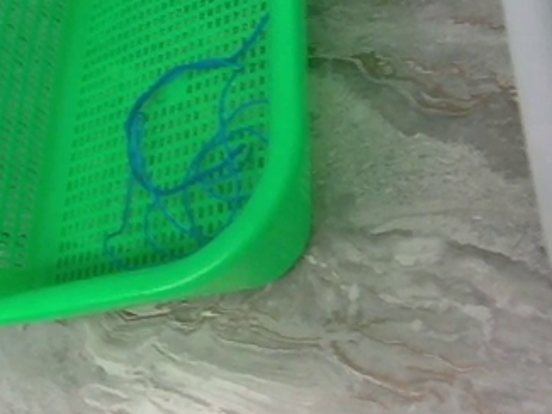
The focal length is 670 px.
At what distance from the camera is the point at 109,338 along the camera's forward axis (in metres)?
0.391

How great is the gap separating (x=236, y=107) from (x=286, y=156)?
0.160 meters

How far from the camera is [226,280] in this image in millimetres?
294

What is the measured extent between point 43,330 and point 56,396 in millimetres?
49

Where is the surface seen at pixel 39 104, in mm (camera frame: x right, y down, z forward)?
(-171, -75, 476)

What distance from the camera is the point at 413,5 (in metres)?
0.397

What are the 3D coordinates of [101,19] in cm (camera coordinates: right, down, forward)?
(-13.7, -14.6, 52.3)

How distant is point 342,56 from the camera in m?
0.404

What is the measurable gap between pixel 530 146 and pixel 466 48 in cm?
16.7

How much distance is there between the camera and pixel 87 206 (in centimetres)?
44.1

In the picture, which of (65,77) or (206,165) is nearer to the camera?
(206,165)

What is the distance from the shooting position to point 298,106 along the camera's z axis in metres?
0.274

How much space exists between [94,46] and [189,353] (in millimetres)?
272

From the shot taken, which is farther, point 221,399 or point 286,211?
point 221,399

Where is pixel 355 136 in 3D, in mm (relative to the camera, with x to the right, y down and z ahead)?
(43, -38, 376)

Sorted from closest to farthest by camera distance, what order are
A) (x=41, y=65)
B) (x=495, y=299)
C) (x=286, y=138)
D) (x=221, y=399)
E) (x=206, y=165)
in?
(x=286, y=138) → (x=495, y=299) → (x=221, y=399) → (x=206, y=165) → (x=41, y=65)

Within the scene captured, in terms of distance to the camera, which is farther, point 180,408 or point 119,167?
point 119,167

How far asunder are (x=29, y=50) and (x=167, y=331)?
0.813ft

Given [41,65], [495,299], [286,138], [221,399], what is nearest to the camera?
[286,138]

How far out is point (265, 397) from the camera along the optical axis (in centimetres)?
33.1

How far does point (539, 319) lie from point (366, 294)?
79 mm

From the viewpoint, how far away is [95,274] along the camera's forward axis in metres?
0.412

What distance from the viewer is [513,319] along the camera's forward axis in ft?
0.975
